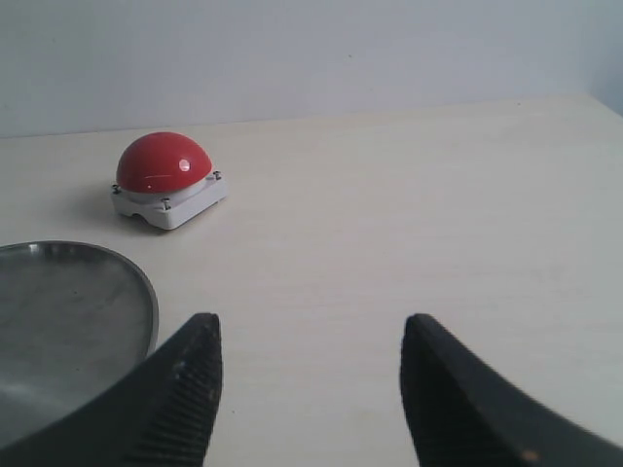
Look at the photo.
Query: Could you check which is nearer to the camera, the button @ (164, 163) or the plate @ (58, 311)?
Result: The plate
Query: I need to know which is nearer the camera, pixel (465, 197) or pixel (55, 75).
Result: Pixel (465, 197)
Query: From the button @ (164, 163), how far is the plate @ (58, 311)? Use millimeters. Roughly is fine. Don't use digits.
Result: One hundred forty-eight millimetres
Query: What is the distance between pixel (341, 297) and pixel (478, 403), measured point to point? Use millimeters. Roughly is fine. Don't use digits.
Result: Two hundred ninety-four millimetres
